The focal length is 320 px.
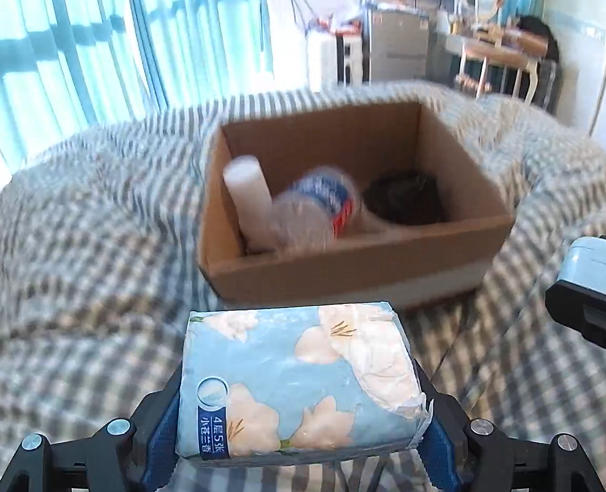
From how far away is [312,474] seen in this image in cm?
15.9

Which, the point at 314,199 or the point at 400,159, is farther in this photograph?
the point at 400,159

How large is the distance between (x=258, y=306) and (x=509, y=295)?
8.37 inches

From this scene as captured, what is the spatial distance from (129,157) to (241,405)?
0.530 m

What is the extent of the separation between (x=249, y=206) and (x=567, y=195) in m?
0.362

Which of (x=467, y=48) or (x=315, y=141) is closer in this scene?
(x=315, y=141)

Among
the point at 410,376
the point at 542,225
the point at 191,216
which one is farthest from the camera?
the point at 191,216

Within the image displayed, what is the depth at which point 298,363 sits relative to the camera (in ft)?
0.289

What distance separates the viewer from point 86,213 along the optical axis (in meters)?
0.303

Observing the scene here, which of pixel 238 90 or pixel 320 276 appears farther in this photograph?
pixel 238 90

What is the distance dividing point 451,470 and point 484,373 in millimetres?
186

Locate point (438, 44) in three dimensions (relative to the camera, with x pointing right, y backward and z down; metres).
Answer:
(0.932, -1.787, -1.421)

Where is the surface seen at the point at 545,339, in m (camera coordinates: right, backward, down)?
(0.191, -0.193, 0.067)

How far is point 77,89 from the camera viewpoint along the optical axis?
1048 mm

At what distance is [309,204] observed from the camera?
9.73 inches

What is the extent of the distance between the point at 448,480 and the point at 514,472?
0.017m

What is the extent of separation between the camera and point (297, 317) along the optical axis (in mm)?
101

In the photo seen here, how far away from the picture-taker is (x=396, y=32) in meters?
1.579

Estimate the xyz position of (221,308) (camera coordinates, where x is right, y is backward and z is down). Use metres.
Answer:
(-0.070, -0.267, 0.053)

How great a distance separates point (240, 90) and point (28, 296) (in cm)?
231.0

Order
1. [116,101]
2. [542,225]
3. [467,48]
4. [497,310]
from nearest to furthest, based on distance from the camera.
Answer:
[497,310]
[542,225]
[467,48]
[116,101]

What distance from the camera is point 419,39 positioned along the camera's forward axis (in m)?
1.623

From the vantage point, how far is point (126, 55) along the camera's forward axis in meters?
1.546
